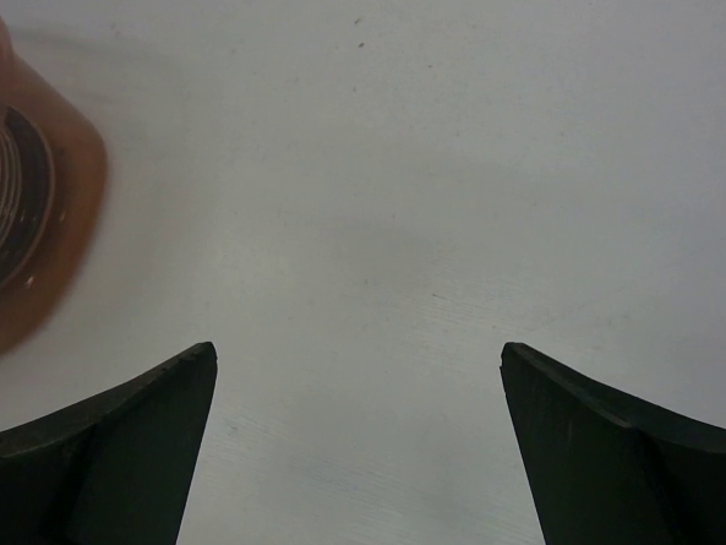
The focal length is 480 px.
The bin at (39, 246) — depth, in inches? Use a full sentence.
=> By my estimate, the bin at (39, 246) is 17.3 inches from the camera.
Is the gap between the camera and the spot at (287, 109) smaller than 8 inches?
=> no
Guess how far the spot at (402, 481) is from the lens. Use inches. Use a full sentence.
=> The spot at (402, 481) has a depth from the camera of 14.8 inches.
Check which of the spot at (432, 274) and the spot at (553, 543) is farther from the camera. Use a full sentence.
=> Of the spot at (432, 274) and the spot at (553, 543), the one with the larger depth is the spot at (432, 274).
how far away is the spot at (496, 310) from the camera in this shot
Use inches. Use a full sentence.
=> From the viewpoint of this photo, the spot at (496, 310) is 15.5 inches away.
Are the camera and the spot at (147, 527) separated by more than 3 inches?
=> yes
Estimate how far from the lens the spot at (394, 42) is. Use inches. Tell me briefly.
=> The depth at the spot at (394, 42) is 18.1 inches.
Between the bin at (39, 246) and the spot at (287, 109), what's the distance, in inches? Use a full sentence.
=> The spot at (287, 109) lies at a distance from the bin at (39, 246) of about 10.3 inches.
